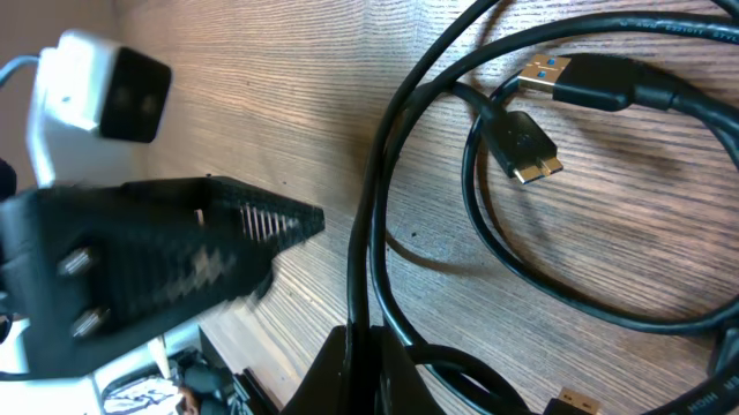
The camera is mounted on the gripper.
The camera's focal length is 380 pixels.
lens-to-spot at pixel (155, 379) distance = 226.3 centimeters.
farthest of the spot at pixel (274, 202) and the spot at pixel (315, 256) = The spot at pixel (315, 256).
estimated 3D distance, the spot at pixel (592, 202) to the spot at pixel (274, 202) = 16.7 centimeters.
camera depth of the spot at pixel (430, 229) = 20.0 centimeters.
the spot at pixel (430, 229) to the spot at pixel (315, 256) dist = 12.6 centimeters.
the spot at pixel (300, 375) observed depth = 37.4 centimeters.
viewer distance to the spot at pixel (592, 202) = 13.7 centimeters.
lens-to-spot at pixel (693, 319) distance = 12.1 centimeters.
